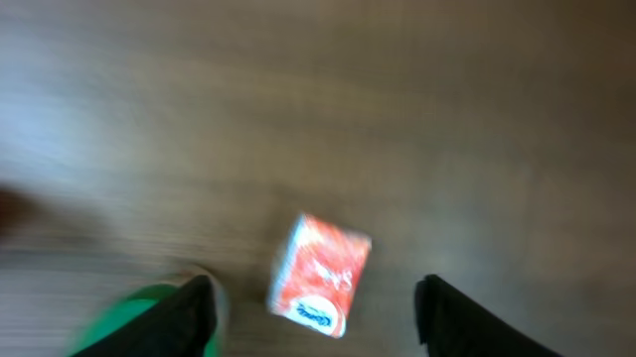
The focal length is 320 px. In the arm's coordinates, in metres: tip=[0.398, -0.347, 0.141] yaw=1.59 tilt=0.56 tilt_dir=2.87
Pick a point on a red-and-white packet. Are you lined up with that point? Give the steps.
Red-and-white packet: at (320, 275)
Where the gripper would land: (281, 238)
Offset right in the picture ≈ 0.023 m
Offset up in the picture ≈ -0.019 m
Picture right, in the arm's axes = (cos(yaw), sin(yaw)) = (cos(1.59), sin(1.59)) = (-0.019, 1.000)
Picture up, in the arm's axes = (-sin(yaw), cos(yaw)) = (-1.000, -0.019)
Move = offset right × picture right + offset up × picture up = 0.023 × (-0.019, 1.000) + (-0.019) × (-1.000, -0.019) = (0.019, 0.023) m
Target = tip + move = (0.398, -0.347) + (0.019, 0.023) = (0.417, -0.324) m
Length of the move = √(0.019² + 0.023²) = 0.030 m
Lined up (within 0.02 m)? 0.030 ≥ 0.02, so no
